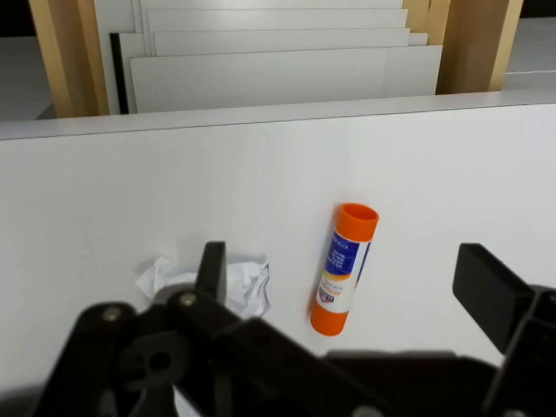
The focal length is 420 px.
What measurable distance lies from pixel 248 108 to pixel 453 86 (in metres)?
0.235

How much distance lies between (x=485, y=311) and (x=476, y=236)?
221 millimetres

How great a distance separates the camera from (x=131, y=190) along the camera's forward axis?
26.6 centimetres

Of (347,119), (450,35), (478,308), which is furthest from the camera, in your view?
(450,35)

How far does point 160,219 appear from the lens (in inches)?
10.98

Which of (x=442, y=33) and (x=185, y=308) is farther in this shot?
(x=442, y=33)

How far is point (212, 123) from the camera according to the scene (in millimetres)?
263

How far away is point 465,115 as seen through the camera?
294 mm

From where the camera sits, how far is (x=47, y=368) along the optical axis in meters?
0.313

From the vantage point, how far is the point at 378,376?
0.294 feet

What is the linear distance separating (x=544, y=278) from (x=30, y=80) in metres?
0.569

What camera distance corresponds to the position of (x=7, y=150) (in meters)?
0.239

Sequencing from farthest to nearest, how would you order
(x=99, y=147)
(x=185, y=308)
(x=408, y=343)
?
(x=408, y=343), (x=99, y=147), (x=185, y=308)

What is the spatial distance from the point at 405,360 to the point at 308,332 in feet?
0.860

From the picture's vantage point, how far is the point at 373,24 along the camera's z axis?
0.391m

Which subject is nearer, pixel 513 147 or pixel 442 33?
pixel 513 147

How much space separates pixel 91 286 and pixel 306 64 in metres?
0.259

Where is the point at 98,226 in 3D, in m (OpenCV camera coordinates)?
(-0.117, 0.012, 0.272)

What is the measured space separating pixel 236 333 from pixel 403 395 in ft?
0.118

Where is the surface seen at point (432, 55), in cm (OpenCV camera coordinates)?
(14.5, -14.4, 40.8)

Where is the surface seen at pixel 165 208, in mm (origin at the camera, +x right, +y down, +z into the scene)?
(-74, 0, 276)

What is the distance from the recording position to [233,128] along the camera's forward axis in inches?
10.35

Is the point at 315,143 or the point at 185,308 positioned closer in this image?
the point at 185,308
